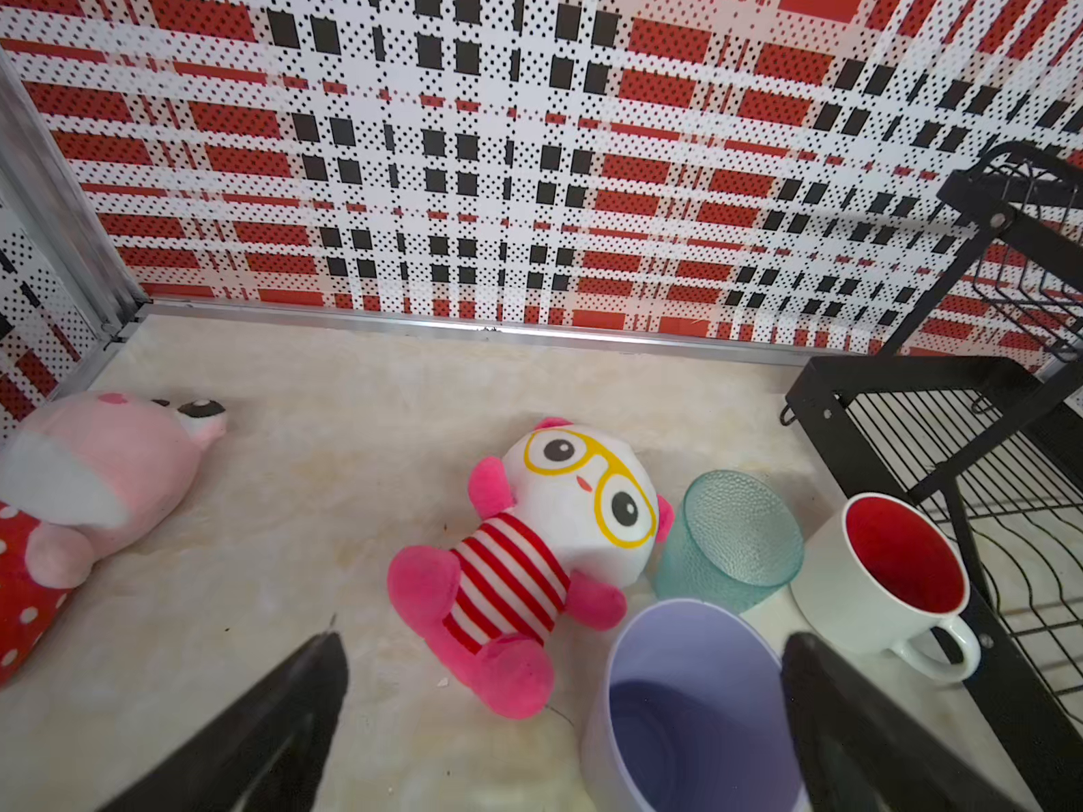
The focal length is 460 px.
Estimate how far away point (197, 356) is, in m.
0.431
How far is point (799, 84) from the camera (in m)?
0.414
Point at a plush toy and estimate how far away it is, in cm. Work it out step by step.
Position in the image: (568, 503)
Edges: (442, 661), (631, 451)
Apparent size = sqrt((631 - 442)**2 + (661 - 451)**2) = 283 px
Real size ~ 17.5 cm
Distance from the camera = focal length * real size / apparent size = 460 * 17.5 / 283 = 28.4 cm
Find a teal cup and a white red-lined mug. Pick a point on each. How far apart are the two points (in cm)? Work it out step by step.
Teal cup: pixel (731, 554), depth ~ 27.4 cm
White red-lined mug: pixel (854, 585), depth ~ 30.8 cm
Offset across the image ~ 10.0 cm
Depth offset = 30.8 - 27.4 = 3.4 cm
Total distance = sqrt(offset across the image**2 + depth offset**2) = sqrt(10.0**2 + 3.4**2) = 10.6 cm
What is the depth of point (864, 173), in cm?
48.0
